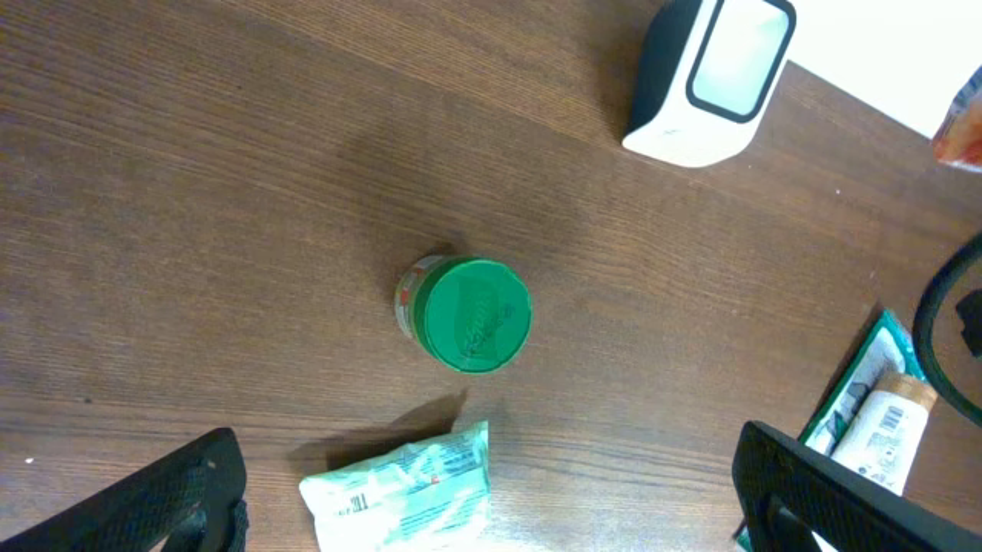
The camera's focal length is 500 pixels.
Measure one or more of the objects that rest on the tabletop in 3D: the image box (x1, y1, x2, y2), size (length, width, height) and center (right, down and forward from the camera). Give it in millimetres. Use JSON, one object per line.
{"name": "jar with green lid", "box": [394, 255, 532, 374], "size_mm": [69, 62, 83], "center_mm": [-25, 19, 317]}

